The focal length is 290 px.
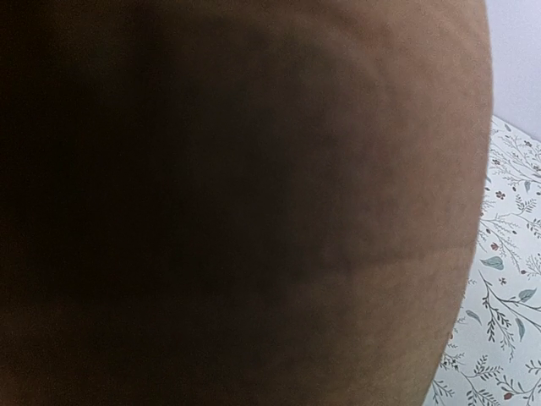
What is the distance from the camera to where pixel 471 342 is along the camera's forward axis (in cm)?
22.3

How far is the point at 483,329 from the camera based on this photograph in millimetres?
227

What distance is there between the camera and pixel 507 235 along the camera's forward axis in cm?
29.1

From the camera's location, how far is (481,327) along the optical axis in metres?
0.229

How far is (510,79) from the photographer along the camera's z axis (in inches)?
15.63

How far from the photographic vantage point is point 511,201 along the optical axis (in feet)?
1.060

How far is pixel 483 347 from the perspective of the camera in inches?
8.44

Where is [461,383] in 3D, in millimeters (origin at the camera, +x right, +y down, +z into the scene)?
(184, 176, 198)

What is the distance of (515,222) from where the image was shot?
299 mm

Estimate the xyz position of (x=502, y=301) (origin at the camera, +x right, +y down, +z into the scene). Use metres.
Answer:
(0.260, 0.113, 0.239)

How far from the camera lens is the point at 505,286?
0.249 metres

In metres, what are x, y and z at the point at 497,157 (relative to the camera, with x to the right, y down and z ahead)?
(0.387, -0.074, 0.386)
